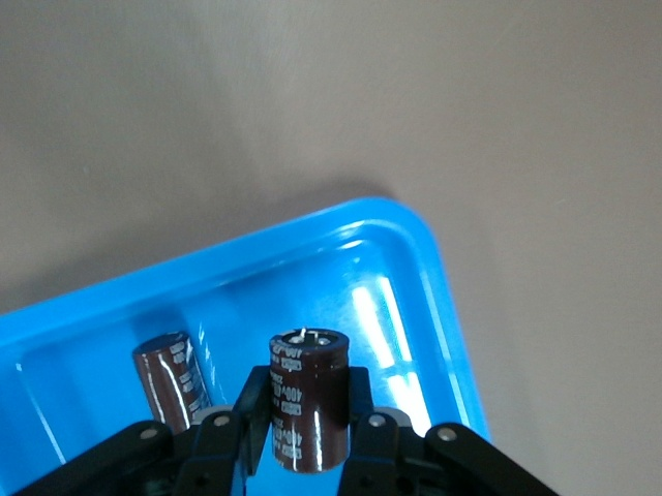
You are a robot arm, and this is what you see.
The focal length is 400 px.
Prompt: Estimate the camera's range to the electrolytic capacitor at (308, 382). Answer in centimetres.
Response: roughly 13.4 cm

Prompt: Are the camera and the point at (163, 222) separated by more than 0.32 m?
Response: no

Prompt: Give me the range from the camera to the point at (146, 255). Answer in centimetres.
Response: roughly 22.4 cm

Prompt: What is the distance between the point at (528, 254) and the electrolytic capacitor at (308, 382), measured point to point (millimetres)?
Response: roughly 177 mm

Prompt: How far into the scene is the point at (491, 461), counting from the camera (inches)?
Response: roughly 3.9 in

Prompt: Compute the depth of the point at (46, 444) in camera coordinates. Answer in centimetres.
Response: roughly 22.8 cm

